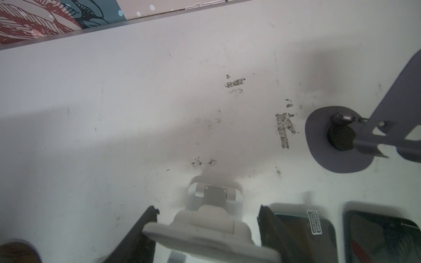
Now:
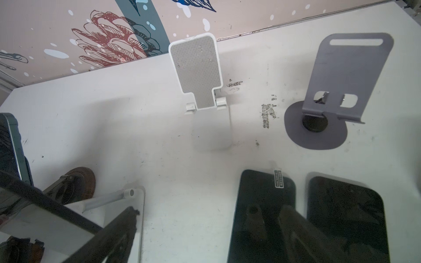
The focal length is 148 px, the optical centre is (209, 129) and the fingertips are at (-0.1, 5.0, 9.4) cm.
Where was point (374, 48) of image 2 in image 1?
out of view
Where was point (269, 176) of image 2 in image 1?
[303, 220]
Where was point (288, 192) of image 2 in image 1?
[328, 238]
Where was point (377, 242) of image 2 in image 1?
out of view
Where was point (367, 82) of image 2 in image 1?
out of view
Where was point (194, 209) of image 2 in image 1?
out of view
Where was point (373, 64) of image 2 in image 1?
out of view
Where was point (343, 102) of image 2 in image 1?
[409, 134]
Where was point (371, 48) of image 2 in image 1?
out of view
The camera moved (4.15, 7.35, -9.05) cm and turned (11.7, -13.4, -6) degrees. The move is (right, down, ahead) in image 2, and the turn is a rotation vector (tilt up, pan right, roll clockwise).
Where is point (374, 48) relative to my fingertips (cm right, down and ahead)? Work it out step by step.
Same point in image 1: out of view, so can't triangulate
Depth by eye ~ 14.4 cm
Right of the camera ~ 16.1 cm
Down from the camera ~ -7.3 cm
From the fingertips = (right, down, depth) - fingertips = (16.1, -7.3, 14.4) - (-0.1, 5.0, 9.4) = (16.2, -12.3, 5.0) cm
Is that point where the fingertips would close? no
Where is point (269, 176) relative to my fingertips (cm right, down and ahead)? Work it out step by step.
Same point in image 1: (303, 220)
Lens distortion: small
With the camera's turn undone = (303, 220) rotated by (-11.7, 13.4, 6) degrees = (373, 316)
Parallax in y = 316 - 176 = 140 px
Pixels from centre = 316 - 129 = 187 px
Depth = (focal length * move down - pixels from centre * move ahead) / parallax = (148 * 7.35 - 187 * (-9.05)) / 140 = (1087.8 - (-1692.35)) / 140 = 2780.15 / 140 = 19.9 cm
Right of the camera ~ 8.1 cm
Down from the camera ~ 6.0 cm
From the fingertips = (right, down, depth) - fingertips = (8.1, 6.0, 19.9) - (-0.1, 5.0, 9.4) = (8.2, 1.0, 10.5) cm
Is that point where the fingertips would close? no
